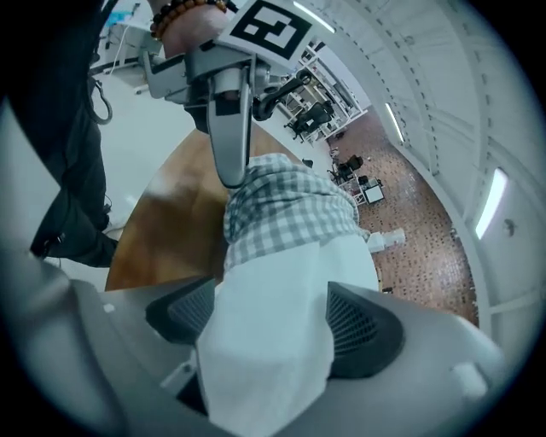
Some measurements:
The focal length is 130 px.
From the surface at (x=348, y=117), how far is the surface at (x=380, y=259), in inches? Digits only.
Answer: 144.0
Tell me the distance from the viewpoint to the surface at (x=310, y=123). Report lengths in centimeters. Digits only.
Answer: 249.4
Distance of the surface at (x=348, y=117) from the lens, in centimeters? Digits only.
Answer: 278.0
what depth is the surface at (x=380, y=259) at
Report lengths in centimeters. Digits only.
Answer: 209.9
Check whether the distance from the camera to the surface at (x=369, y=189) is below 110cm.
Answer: no
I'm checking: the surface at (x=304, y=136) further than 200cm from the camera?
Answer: yes
